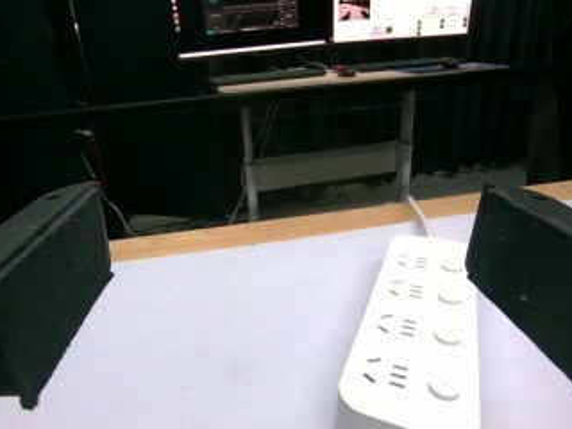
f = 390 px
**Question:** The spot at pixel (x=404, y=188) or the strip at (x=415, y=338), farther from camera?
**Answer:** spot at pixel (x=404, y=188)

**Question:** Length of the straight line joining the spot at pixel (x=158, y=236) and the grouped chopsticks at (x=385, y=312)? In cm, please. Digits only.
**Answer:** Not in frame

**Question:** Give the depth of the spot at pixel (x=474, y=315) relative to the camera. In cm, please. Digits only.
**Answer:** 26.5

